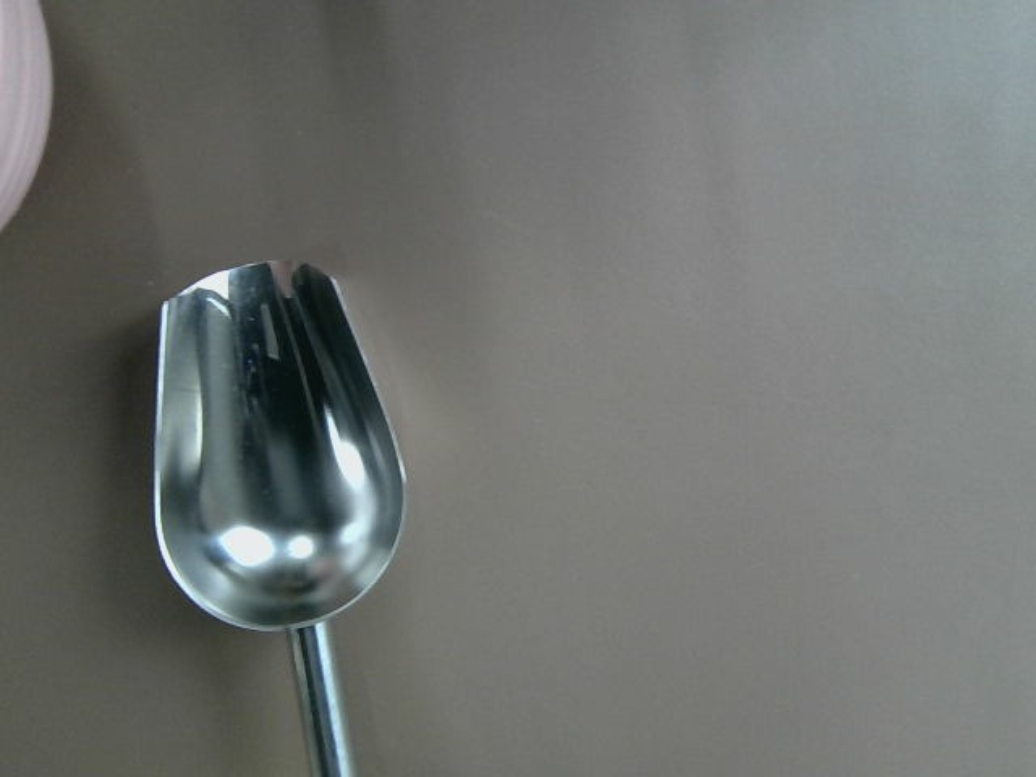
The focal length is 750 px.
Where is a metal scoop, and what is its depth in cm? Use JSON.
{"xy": [279, 470], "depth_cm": 30.6}
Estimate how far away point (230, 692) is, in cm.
34.2
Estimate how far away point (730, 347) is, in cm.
34.1
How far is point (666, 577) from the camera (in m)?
0.352
